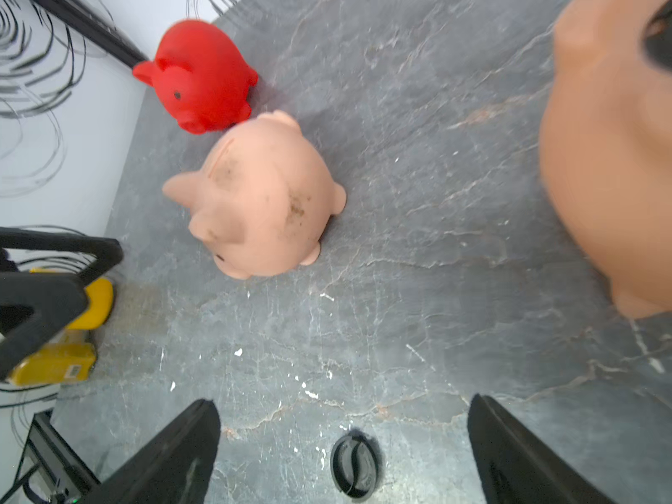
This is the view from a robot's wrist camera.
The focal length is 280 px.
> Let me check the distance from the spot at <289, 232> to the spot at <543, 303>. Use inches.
6.5 inches
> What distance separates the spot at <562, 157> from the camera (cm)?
10.6 centimetres
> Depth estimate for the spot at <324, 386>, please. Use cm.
22.5 centimetres
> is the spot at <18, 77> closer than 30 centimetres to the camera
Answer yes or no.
No
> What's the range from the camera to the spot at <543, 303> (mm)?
158 millimetres
